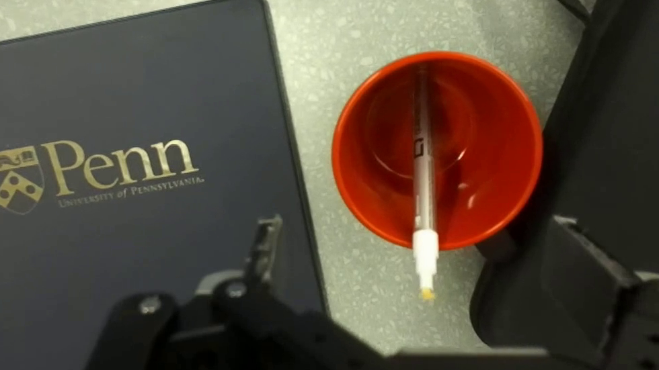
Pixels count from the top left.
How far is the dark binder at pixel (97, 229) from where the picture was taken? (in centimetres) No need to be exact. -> 31 cm.
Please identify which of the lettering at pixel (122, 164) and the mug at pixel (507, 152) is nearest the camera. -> The mug.
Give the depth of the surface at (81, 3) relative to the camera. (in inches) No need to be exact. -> 12 in.
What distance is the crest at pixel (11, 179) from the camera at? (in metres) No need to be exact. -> 0.30 m.
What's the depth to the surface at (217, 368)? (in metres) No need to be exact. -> 0.12 m.
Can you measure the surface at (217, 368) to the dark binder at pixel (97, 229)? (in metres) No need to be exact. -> 0.23 m.
